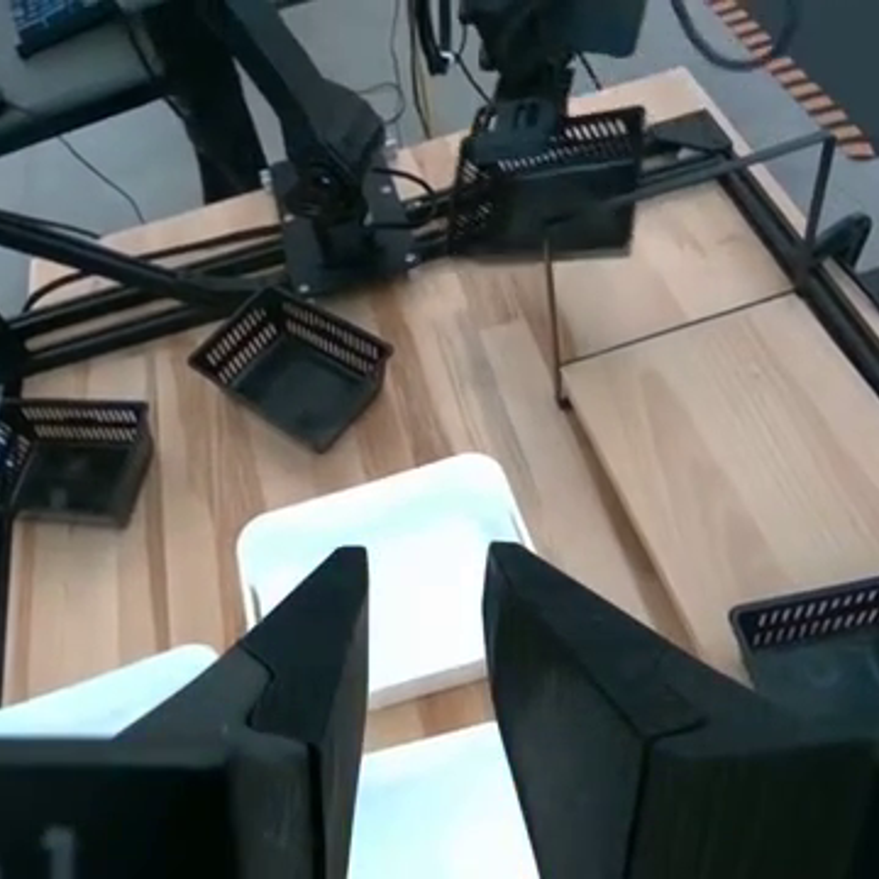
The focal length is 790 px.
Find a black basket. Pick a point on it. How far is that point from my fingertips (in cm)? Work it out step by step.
Where the fingertips would meet: pixel (429, 576), depth ≈ 10.9 cm
Black basket: pixel (289, 357), depth ≈ 76.2 cm
Ahead = object depth − fingertip depth = 76.2 − 10.9 = 65.3 cm
Right of the fingertips ≈ -7.1 cm
Down from the fingertips ≈ -9.9 cm
Straight-line distance = √(ahead² + right² + down²) = √(65.3² + (-7.1)² + (-9.9)²) = 66.4 cm
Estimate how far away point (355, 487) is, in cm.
61.2
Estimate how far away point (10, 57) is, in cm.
106.5
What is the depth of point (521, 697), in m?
0.093
